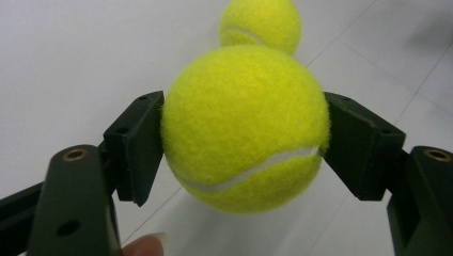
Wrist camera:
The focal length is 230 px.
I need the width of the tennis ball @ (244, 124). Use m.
It measures about 0.065 meters.
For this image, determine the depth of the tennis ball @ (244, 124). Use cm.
The tennis ball @ (244, 124) sits about 7.6 centimeters away.
